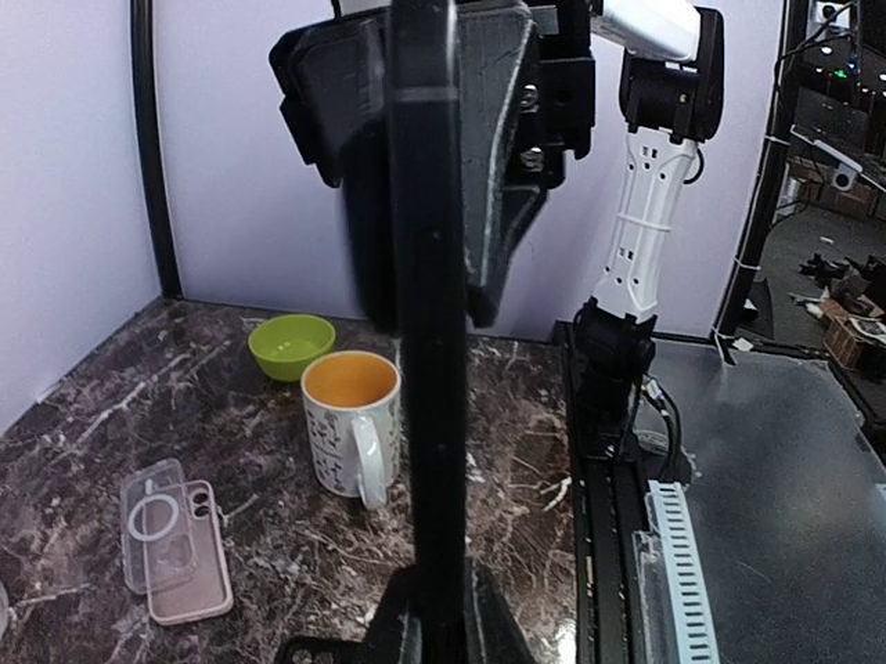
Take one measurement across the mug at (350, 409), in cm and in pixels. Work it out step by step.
Actual span ≈ 13.9 cm
Endpoints: (350, 352), (350, 497)
Apparent span = 497 - 352 = 145 px
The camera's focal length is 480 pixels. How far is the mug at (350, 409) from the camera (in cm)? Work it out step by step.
Distance from the camera = focal length × actual span / apparent span = 480 × 13.9 / 145 = 46.0 cm
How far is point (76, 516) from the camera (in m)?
0.37
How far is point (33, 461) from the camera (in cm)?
41.8
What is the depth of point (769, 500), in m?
0.42
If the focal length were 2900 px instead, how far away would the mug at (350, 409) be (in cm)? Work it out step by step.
Distance from the camera = focal length × actual span / apparent span = 2900 × 13.9 / 145 = 278.0 cm
